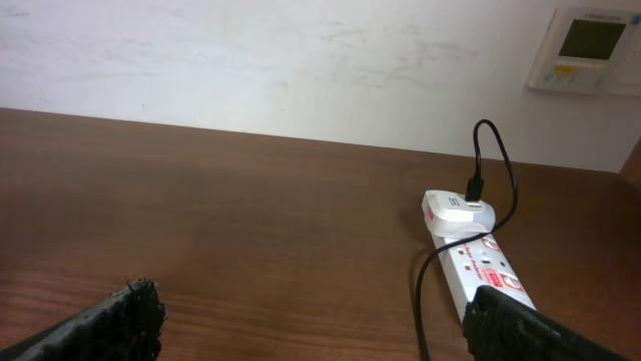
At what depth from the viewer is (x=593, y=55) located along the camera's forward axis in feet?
1.663

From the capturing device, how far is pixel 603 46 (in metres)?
0.500

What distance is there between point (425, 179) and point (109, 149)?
0.510 meters

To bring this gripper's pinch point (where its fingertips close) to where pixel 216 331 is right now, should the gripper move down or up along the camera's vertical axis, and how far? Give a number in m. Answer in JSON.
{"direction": "down", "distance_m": 0.089}

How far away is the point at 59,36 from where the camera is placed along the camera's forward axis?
55.7cm

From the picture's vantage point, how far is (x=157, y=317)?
9.4cm

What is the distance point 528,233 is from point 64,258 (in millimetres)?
534

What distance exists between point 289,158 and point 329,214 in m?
0.159

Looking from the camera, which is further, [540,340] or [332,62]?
[332,62]

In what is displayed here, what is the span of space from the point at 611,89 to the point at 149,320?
0.718 meters

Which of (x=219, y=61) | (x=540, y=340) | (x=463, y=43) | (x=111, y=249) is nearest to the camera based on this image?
(x=540, y=340)

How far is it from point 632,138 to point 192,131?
2.620 ft

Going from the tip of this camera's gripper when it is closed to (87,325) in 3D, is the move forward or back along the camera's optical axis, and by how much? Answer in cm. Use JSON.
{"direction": "back", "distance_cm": 2.8}

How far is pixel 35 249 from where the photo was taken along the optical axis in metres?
0.325

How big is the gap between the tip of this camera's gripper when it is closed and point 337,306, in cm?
21.7

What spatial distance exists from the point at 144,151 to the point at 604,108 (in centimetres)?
77.9

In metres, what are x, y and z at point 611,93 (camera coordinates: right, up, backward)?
(0.489, 0.142, -0.536)

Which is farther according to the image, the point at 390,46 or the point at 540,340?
the point at 390,46

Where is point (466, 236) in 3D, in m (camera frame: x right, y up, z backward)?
(0.159, -0.061, -0.346)

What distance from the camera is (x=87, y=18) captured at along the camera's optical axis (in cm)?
54.0

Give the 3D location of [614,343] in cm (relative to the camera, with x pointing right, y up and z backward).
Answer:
(26.3, -14.5, -28.7)

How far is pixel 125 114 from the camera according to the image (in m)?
0.622

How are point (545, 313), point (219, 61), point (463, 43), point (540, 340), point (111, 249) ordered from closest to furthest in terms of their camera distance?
point (540, 340), point (545, 313), point (111, 249), point (463, 43), point (219, 61)

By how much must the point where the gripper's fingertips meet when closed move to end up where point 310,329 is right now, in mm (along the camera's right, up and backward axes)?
(-5, -92, -179)

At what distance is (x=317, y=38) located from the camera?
532mm

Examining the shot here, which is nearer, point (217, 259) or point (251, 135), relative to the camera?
point (217, 259)

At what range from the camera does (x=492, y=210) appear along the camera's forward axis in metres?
0.354
